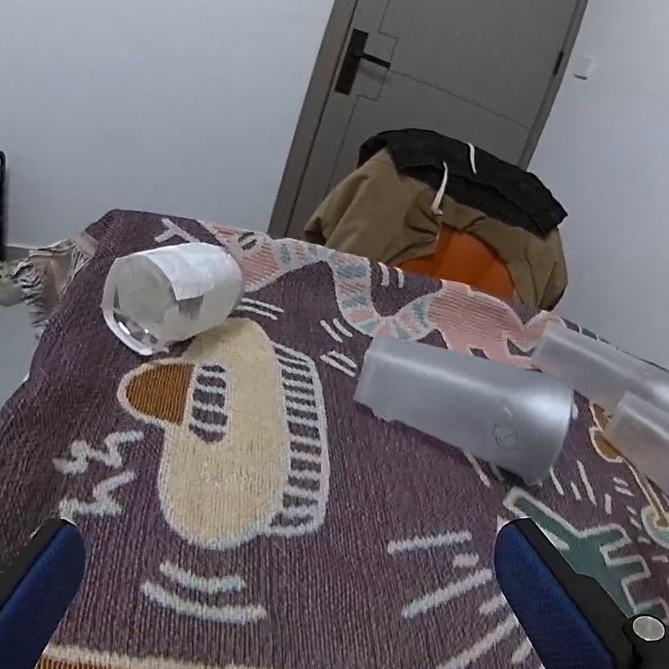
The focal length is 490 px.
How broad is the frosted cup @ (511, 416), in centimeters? About 6.5 centimeters.
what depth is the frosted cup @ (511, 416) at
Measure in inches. I'd say 12.2 inches.
